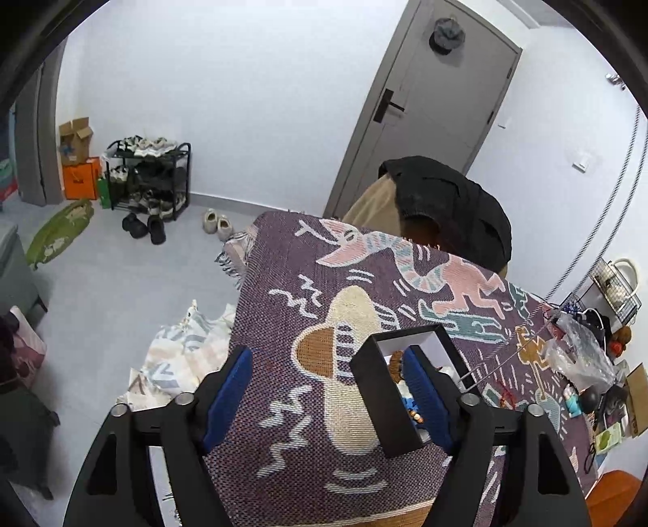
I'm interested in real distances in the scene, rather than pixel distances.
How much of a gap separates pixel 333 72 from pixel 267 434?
1.61m

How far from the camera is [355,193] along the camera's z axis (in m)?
1.65

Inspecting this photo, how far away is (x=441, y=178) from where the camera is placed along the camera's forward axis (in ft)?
1.97

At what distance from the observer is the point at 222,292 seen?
1.20 metres

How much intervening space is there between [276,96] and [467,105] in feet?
4.08

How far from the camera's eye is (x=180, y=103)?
3.500ft

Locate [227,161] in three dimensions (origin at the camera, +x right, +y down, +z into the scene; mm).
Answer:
(-653, -793, 1419)

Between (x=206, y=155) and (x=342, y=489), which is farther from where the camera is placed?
(x=206, y=155)

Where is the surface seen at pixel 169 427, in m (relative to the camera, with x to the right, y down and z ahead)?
(-0.048, 0.044, 0.055)

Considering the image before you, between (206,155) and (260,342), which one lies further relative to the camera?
(206,155)

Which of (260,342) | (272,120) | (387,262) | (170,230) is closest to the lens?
(260,342)

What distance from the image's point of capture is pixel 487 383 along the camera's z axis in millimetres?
296

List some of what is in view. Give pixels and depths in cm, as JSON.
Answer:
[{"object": "desk", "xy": [324, 251], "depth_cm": 39.1}, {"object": "black box", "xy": [379, 389], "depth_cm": 21.1}]

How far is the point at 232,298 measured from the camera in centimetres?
119.4

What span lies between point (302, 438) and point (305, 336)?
0.11 metres

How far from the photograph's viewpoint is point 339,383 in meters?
0.24

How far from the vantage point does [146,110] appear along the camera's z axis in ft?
3.38

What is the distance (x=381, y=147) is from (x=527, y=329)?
138.1 centimetres
